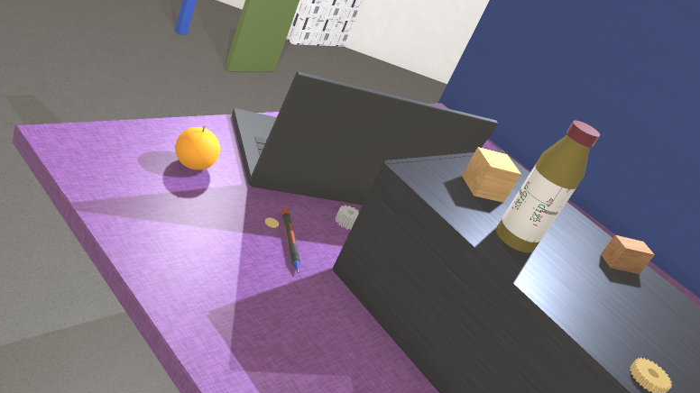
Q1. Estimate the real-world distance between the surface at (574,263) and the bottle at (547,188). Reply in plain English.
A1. The bottle at (547,188) lies at a distance from the surface at (574,263) of about 11.7 centimetres.

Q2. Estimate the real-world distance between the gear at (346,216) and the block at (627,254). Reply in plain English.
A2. The block at (627,254) lies at a distance from the gear at (346,216) of about 37.4 centimetres.

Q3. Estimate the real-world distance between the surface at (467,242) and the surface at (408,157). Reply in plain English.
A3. The surface at (408,157) lies at a distance from the surface at (467,242) of about 29.2 centimetres.

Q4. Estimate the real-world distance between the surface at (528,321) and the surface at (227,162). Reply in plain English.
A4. The surface at (227,162) lies at a distance from the surface at (528,321) of about 51.4 centimetres.

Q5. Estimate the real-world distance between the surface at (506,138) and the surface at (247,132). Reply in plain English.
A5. The surface at (247,132) lies at a distance from the surface at (506,138) of about 63.9 centimetres.

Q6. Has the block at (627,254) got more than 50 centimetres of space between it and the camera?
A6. Yes

